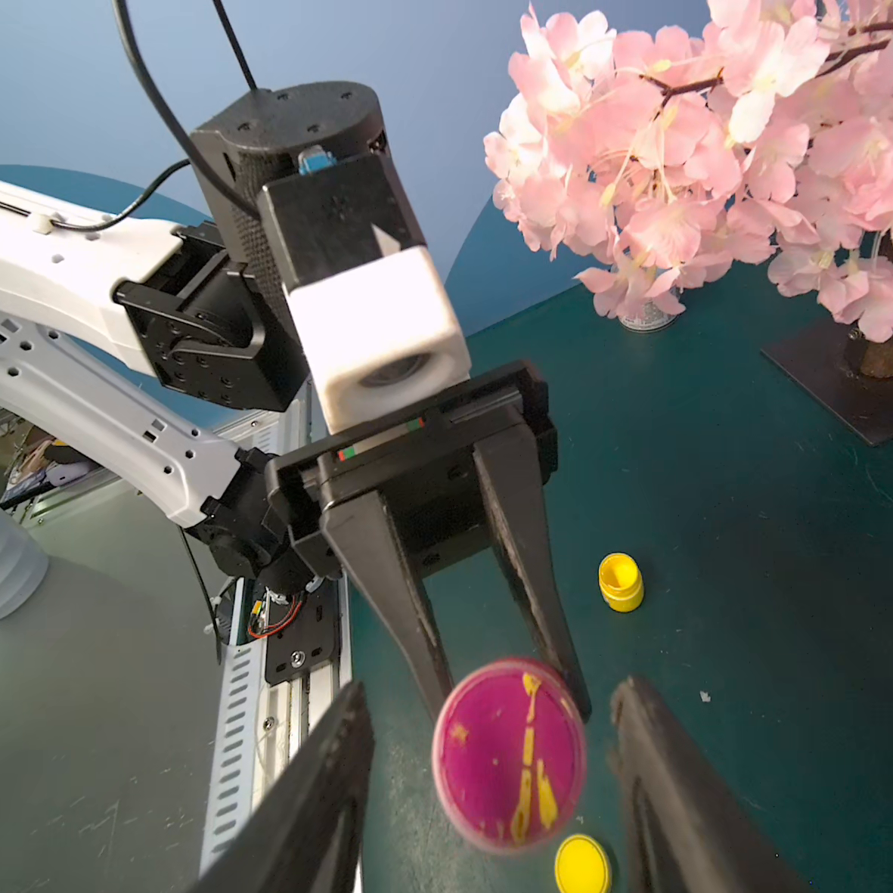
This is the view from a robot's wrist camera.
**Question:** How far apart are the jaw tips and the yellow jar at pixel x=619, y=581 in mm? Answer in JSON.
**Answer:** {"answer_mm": 338}

